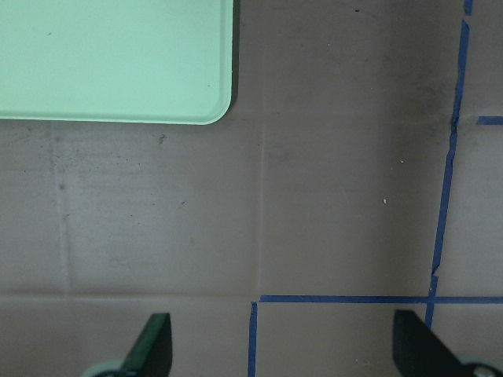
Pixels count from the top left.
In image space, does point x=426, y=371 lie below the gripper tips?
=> Yes.
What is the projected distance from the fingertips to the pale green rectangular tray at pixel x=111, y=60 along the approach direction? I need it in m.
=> 0.271 metres more.
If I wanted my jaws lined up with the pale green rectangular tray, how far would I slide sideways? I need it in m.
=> Roughly 0.175 metres left.
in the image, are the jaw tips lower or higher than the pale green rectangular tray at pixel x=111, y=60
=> In the image, the jaw tips appear lower than the pale green rectangular tray at pixel x=111, y=60.
